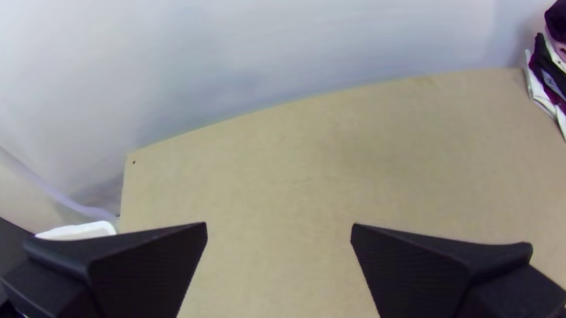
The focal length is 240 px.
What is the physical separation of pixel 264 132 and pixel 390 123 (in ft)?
0.666

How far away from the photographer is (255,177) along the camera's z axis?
0.351m

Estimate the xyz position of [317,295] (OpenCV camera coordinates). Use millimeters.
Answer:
(42, 162, 257)

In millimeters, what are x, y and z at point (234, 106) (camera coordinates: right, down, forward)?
(-99, -109, 488)

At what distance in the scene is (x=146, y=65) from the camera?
0.352 metres

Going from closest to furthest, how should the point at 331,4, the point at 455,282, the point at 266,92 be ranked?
the point at 455,282 → the point at 331,4 → the point at 266,92

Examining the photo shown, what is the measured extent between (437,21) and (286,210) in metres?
0.485

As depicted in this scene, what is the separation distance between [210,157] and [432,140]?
35.7cm

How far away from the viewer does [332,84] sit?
486 millimetres

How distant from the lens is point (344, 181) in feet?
1.066

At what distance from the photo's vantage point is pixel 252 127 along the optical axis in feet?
1.305

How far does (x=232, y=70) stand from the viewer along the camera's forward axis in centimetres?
41.8

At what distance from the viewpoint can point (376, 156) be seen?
335mm

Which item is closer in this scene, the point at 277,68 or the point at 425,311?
the point at 425,311

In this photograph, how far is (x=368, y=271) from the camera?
0.088 m

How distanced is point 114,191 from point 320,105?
25.74 inches

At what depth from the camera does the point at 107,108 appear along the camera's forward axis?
39.1cm

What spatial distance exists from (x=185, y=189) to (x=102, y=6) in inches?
12.77

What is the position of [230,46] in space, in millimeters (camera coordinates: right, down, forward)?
(-87, -191, 375)

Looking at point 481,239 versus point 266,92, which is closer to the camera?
point 481,239

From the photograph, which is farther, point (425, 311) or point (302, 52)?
point (302, 52)

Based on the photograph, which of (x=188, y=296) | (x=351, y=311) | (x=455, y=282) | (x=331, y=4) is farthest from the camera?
(x=331, y=4)

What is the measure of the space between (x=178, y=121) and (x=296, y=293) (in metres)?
0.407
